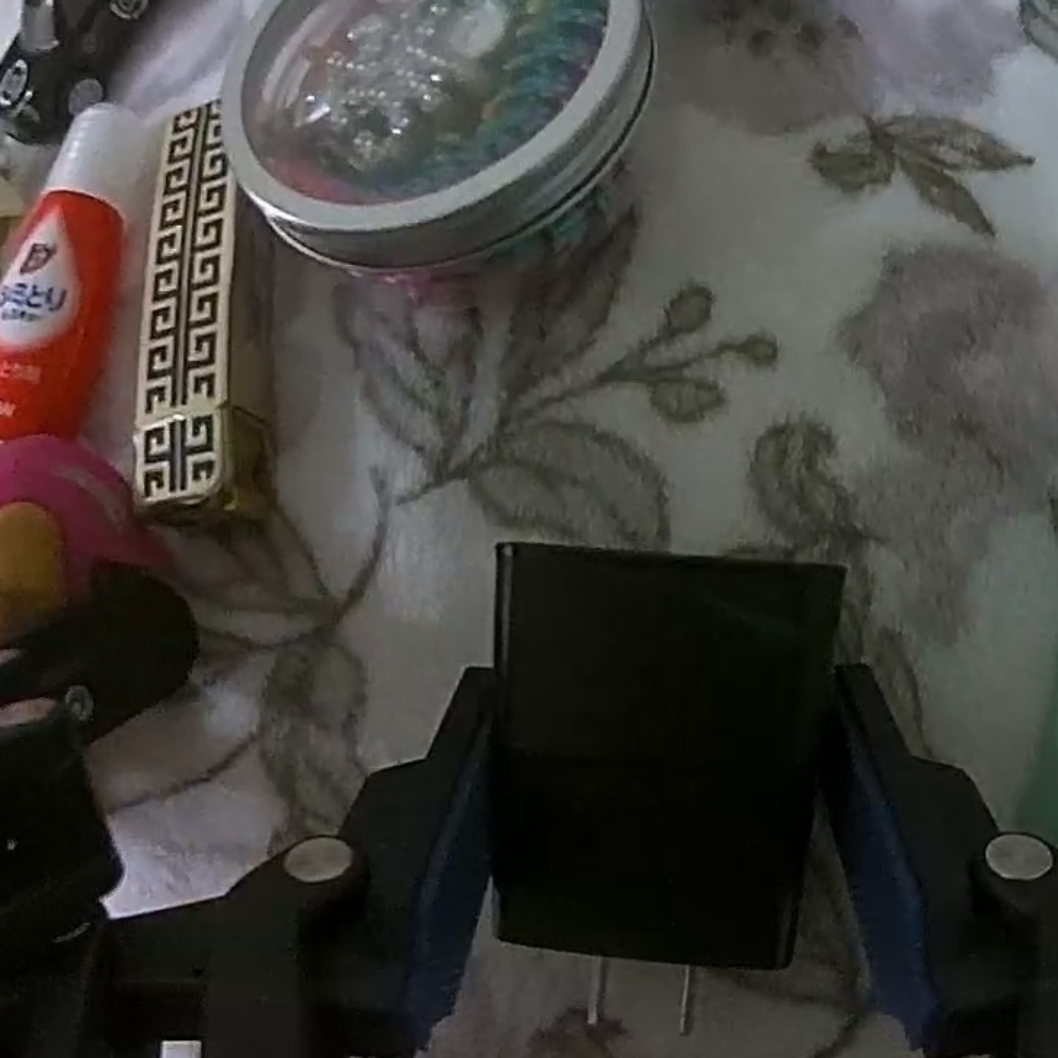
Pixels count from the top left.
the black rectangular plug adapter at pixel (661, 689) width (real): 3.8 cm
